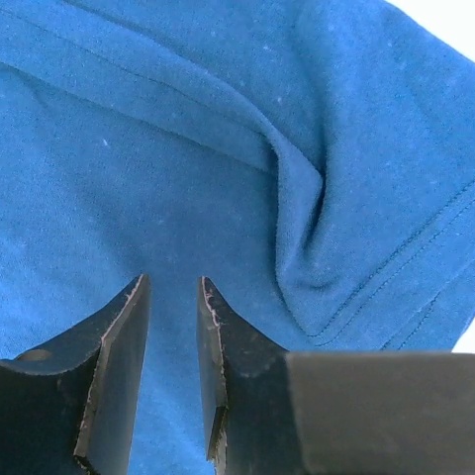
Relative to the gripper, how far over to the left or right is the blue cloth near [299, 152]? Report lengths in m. 0.051 m right.
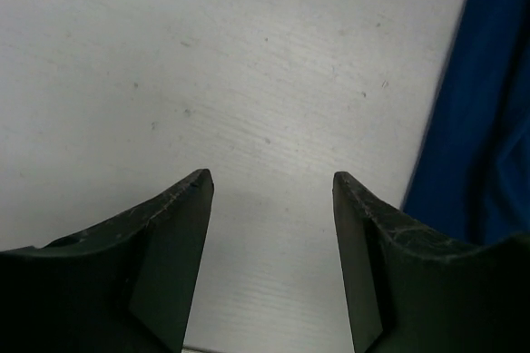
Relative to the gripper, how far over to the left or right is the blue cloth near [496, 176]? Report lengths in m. 0.160 m right.
